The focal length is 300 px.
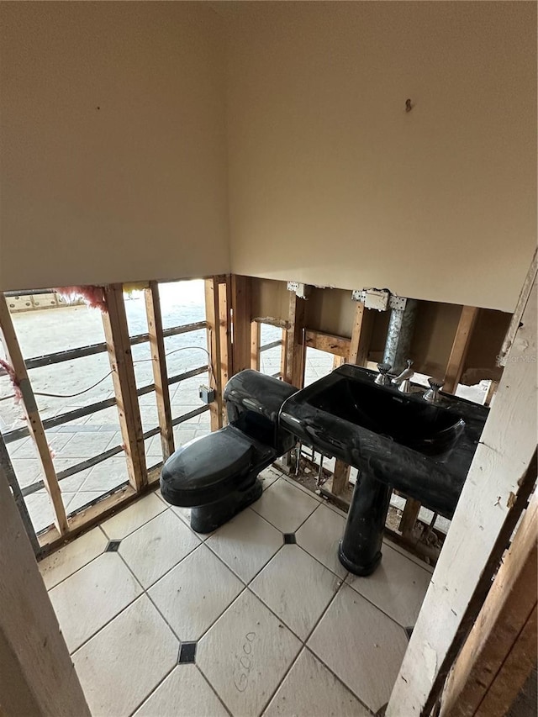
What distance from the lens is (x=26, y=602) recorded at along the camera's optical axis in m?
0.56

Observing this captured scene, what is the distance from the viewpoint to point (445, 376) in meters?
1.45

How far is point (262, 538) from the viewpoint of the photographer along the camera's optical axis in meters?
1.80

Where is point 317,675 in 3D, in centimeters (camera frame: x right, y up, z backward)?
(20, -133, -125)

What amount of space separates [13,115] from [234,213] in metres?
1.01

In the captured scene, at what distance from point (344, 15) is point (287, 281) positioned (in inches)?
42.2

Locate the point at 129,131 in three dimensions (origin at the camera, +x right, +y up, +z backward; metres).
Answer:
(-0.61, 1.00, -1.32)

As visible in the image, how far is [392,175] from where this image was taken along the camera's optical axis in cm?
122

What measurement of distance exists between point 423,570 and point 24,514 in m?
2.14

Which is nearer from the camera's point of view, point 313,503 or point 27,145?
point 27,145

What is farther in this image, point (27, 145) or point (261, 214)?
point (261, 214)

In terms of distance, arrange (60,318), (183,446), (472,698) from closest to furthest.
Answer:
(472,698) → (183,446) → (60,318)

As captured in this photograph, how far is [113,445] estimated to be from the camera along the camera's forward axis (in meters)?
2.76

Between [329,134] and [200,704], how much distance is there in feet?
7.90

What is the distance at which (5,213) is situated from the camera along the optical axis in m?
1.12

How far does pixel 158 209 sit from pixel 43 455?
1.40 m

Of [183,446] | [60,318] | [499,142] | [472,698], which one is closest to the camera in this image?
[472,698]

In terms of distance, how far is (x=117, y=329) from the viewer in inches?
64.1

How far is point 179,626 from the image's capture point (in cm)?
139

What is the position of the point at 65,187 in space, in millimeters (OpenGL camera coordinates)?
(-835, 699, -1227)

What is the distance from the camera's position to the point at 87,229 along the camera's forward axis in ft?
4.33

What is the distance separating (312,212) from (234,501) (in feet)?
5.70

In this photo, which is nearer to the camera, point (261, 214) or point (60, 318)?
point (261, 214)
